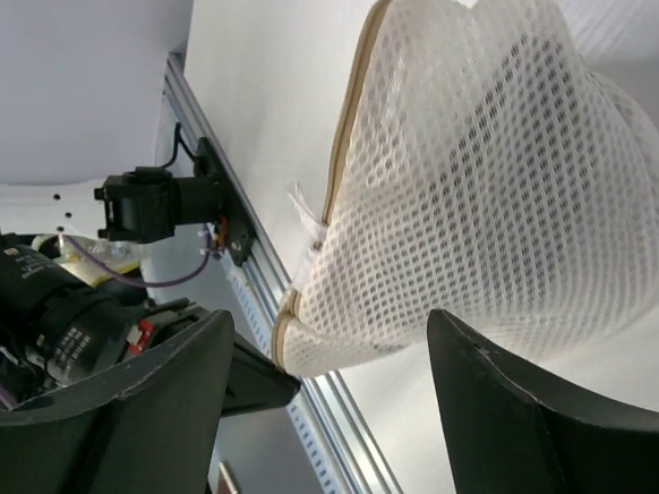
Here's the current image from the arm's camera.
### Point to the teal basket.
No teal basket in this image.

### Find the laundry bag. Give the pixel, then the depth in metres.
(499, 175), 0.161 metres

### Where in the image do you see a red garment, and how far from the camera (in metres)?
Not in frame.

